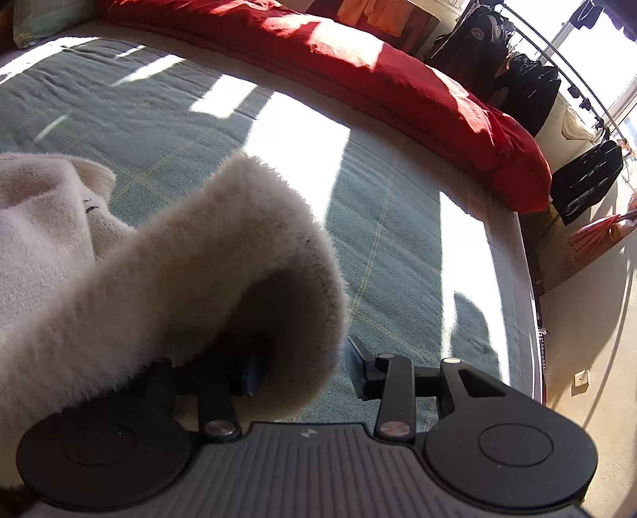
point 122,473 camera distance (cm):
4
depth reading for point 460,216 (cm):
58
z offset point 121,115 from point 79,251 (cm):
20
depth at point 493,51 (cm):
98
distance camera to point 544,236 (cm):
166
